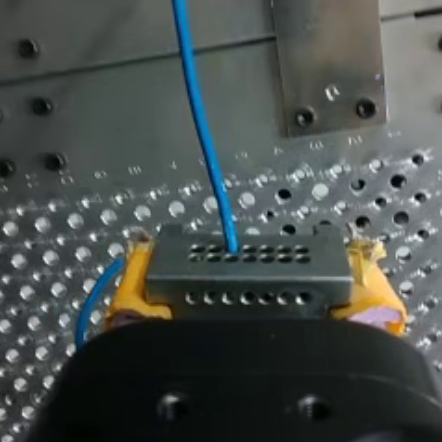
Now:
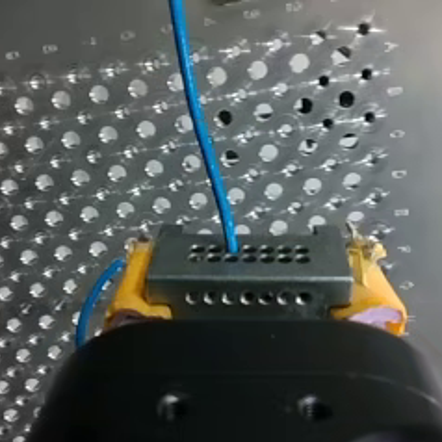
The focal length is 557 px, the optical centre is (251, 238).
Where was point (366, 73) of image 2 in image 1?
[420, 196]
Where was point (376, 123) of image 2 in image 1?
[428, 240]
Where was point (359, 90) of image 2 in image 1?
[413, 210]
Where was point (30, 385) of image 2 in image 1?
out of view
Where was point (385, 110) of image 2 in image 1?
[437, 229]
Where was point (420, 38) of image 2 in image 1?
out of view
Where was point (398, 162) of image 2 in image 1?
out of view
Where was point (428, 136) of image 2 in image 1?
out of view
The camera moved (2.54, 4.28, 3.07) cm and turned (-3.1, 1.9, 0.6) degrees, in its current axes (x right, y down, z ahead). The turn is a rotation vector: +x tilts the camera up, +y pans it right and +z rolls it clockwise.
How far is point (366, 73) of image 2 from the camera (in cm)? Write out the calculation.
In image 1: (420, 196)
Lens distortion: small
With the camera's turn undone = (420, 196) rotated by (3.1, -1.9, -0.6) degrees = (400, 164)
Parallax in y = 164 - 73 = 91 px
Pixels from centre = 164 - 238 = -74 px
Depth = (focal length * move down - pixels from centre * move ahead) / parallax = (557 * 4.28 - (-74) * 3.07) / 91 = (2383.96 - (-227.18)) / 91 = 2611.14 / 91 = 28.7 cm
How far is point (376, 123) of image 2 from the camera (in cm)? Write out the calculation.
In image 1: (428, 240)
Lens distortion: small
With the camera's turn undone = (428, 240) rotated by (3.1, -1.9, -0.6) degrees = (408, 208)
Parallax in y = 208 - 123 = 85 px
Pixels from centre = 208 - 238 = -30 px
Depth = (focal length * move down - pixels from centre * move ahead) / parallax = (557 * 4.28 - (-30) * 3.07) / 85 = (2383.96 - (-92.1)) / 85 = 2476.06 / 85 = 29.1 cm
